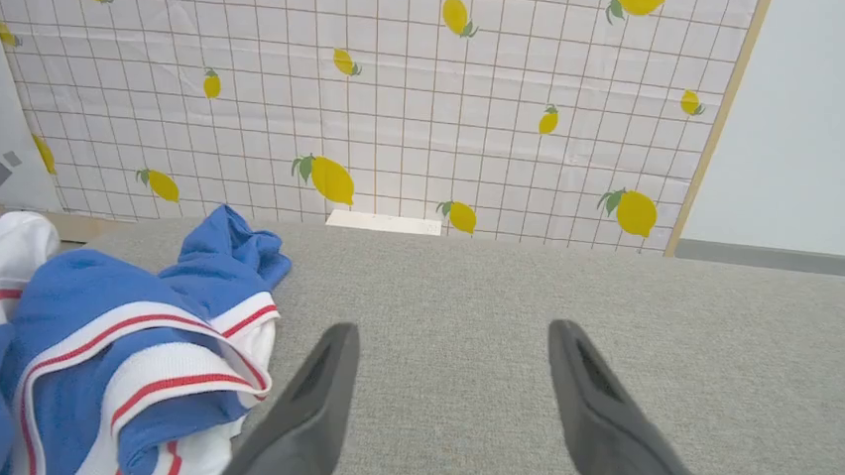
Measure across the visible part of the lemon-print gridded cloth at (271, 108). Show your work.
Real size ≈ 116.0 cm
Edges: (26, 108), (720, 108)
Size in the image = 720 - 26 = 694 px
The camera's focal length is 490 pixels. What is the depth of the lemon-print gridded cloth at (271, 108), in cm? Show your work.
Depth = focal length · real size / size in the image = 490 · 116.0 / 694 = 81.9 cm
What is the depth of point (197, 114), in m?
0.82
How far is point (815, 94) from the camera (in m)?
0.88
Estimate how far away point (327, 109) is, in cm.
80.1
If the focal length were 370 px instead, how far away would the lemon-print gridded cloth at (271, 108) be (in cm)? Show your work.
Depth = focal length · real size / size in the image = 370 · 116.0 / 694 = 61.8 cm
